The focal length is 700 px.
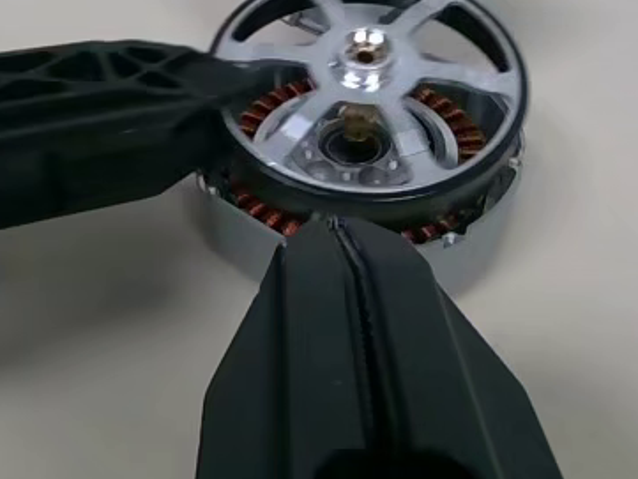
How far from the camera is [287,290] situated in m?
0.07

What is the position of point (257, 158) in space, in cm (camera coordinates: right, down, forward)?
(-1.4, -1.9, 16.0)

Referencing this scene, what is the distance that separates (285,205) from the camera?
0.16 meters

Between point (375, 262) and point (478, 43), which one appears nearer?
point (375, 262)

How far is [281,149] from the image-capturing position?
0.538 feet

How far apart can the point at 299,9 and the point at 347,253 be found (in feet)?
0.45

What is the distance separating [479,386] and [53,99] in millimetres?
103

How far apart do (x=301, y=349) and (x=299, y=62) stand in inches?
4.83

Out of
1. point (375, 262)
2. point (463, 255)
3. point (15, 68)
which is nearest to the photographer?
point (375, 262)

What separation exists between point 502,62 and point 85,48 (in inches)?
4.18

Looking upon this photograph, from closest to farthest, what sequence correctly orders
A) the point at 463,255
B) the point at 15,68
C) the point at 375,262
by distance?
the point at 375,262 → the point at 15,68 → the point at 463,255

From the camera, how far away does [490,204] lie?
17.4 centimetres

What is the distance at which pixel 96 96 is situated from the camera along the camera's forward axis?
0.14m

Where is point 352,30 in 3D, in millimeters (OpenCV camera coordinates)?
(9, -56, 185)

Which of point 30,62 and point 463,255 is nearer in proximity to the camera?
point 30,62

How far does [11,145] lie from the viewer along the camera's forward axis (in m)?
0.13

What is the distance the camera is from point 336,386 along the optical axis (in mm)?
65

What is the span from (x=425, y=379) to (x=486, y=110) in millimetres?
127

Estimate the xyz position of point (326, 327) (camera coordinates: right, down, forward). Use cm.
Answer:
(0.1, 0.9, 7.0)

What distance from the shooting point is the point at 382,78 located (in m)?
0.17

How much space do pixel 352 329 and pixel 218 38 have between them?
0.13 meters

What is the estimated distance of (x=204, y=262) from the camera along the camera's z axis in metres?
0.20
